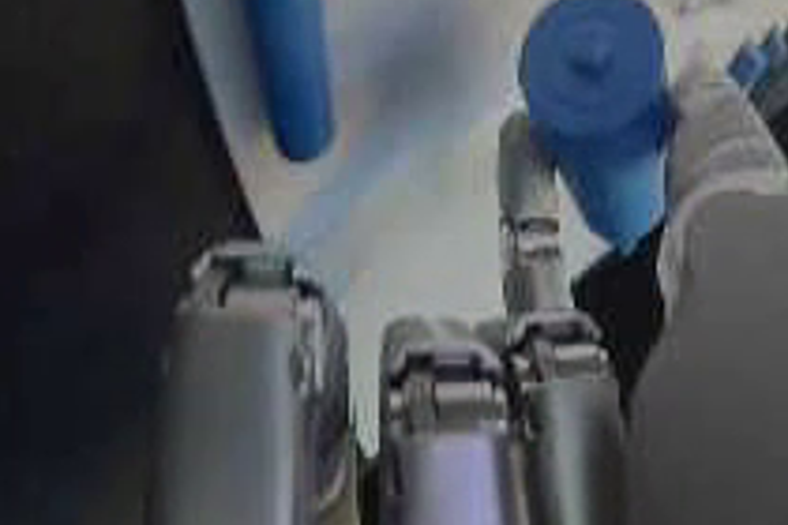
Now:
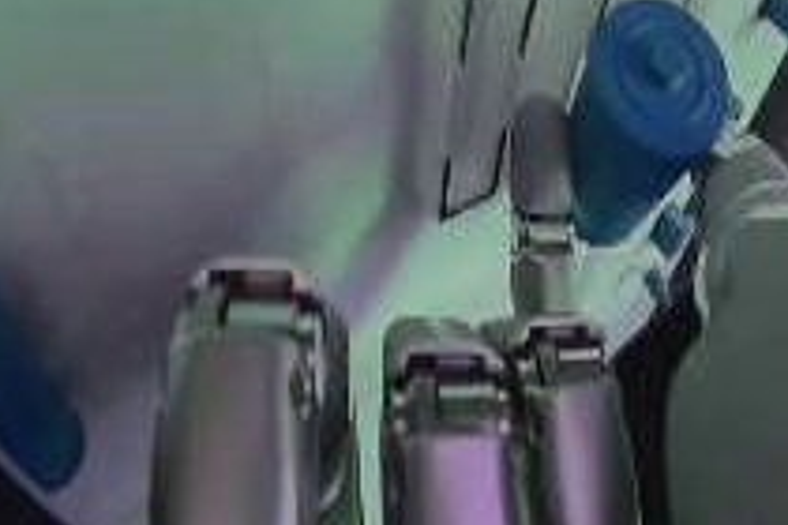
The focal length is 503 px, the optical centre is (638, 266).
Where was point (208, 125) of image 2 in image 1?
out of view
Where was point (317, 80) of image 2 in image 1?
out of view
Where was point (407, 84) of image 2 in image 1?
out of view
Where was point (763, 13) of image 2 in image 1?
out of view
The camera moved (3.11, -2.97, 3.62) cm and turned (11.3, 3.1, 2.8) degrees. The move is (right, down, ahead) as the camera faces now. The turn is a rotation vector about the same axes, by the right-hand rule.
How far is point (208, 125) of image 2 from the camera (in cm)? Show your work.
In image 1: out of view, so can't triangulate
Estimated depth ≈ 6.9 cm
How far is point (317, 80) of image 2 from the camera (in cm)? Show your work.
In image 1: out of view, so can't triangulate
Estimated depth ≈ 8.4 cm
